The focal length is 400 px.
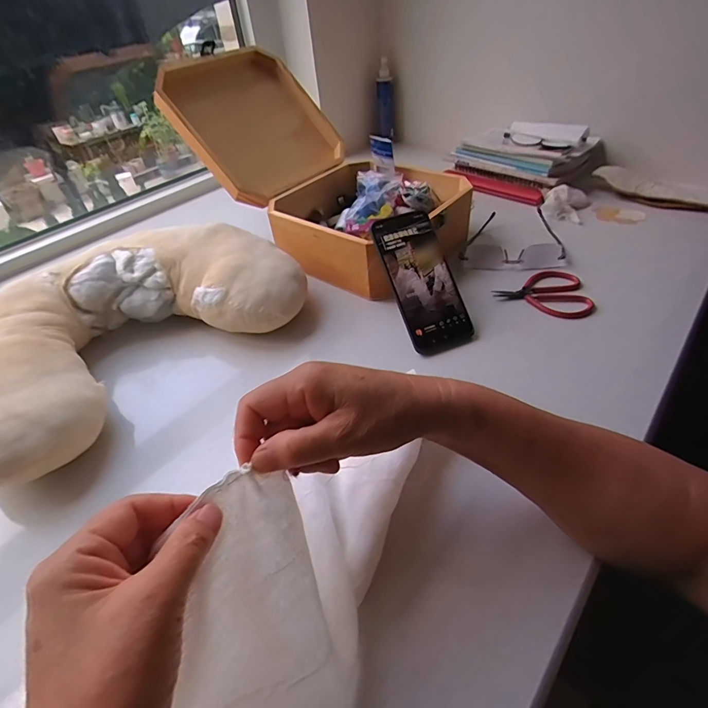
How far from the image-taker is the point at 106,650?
152 millimetres

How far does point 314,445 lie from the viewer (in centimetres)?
23.2

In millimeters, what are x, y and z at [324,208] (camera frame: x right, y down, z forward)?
(-50, -251, 695)

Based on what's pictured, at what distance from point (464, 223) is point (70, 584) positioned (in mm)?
607

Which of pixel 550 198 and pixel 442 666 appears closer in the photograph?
pixel 442 666

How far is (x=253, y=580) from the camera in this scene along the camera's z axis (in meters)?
0.231

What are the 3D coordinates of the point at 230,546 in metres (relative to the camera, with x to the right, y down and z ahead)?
(-0.072, 0.112, 0.236)

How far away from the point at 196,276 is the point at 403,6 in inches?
30.73

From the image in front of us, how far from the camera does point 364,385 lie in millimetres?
244

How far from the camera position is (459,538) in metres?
0.315

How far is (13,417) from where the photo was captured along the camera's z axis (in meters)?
0.349

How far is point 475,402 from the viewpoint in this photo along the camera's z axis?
256 mm

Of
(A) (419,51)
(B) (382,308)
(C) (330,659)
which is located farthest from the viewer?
(A) (419,51)

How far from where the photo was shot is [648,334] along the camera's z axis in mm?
968

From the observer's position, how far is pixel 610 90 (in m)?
0.530

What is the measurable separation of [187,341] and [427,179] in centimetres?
44.2

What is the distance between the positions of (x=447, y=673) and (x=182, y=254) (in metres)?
0.501

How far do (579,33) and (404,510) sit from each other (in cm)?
59.8

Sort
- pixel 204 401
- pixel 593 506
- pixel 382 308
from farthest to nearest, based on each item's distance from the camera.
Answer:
pixel 204 401, pixel 382 308, pixel 593 506

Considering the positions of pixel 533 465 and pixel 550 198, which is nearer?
pixel 533 465

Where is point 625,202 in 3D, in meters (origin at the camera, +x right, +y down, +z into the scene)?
(0.481, -0.268, 0.715)

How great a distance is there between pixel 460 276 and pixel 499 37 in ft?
1.473
